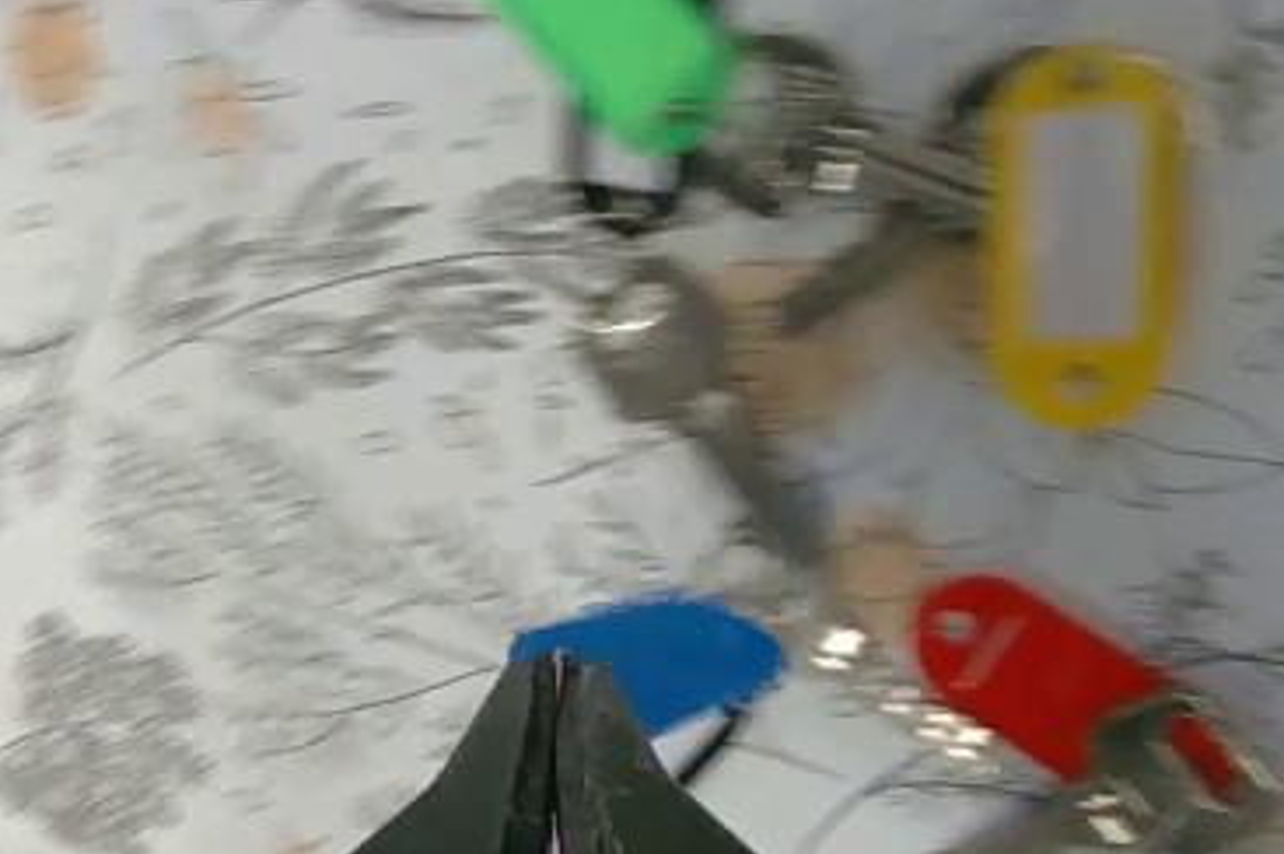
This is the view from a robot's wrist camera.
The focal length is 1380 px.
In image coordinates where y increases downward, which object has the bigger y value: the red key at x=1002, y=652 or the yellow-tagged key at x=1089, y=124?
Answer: the red key
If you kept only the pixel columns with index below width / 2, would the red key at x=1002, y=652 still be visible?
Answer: no
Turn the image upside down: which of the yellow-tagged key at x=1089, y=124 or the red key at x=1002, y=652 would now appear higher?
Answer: the red key
